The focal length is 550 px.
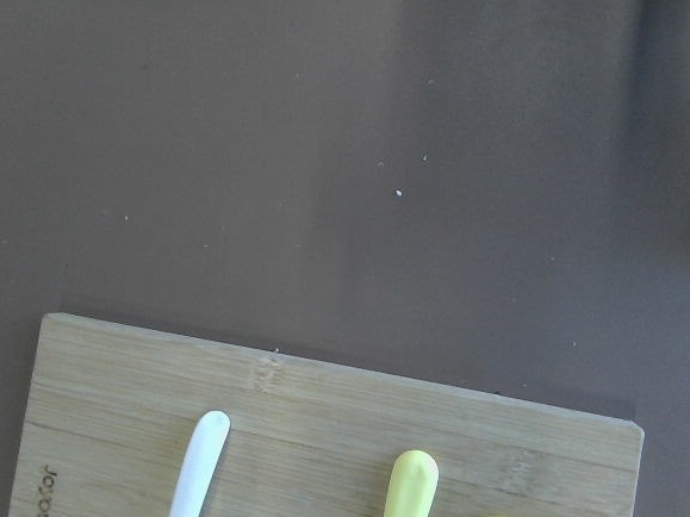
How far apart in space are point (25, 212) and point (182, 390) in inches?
6.38

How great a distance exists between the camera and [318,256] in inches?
12.25

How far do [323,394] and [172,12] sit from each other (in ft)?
0.818

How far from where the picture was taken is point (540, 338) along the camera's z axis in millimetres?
281

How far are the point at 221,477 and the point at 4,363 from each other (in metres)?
0.167

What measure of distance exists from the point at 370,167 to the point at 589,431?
175 millimetres

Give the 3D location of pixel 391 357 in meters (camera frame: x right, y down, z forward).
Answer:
(0.025, 0.054, 0.297)

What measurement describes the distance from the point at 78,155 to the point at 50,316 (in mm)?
102

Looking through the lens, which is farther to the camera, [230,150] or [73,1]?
[73,1]

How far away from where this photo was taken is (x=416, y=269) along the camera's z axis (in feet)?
0.978

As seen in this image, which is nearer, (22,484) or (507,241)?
(507,241)

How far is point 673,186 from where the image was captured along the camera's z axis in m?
0.273

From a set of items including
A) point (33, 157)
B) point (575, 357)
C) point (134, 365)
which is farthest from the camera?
point (33, 157)

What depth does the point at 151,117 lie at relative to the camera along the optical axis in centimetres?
34.1

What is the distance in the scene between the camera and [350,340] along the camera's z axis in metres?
0.303

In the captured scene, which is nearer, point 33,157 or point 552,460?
point 552,460

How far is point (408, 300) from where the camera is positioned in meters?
0.298

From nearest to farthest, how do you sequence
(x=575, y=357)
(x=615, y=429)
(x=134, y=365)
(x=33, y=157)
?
1. (x=615, y=429)
2. (x=575, y=357)
3. (x=134, y=365)
4. (x=33, y=157)

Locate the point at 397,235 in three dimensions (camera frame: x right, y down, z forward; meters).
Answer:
(0.029, -0.013, 0.302)

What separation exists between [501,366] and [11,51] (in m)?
0.367

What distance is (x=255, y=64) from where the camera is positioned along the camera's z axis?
1.076 ft

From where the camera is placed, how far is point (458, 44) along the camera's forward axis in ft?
0.992

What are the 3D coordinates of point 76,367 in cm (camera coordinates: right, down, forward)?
(-15.5, 6.3, 32.1)
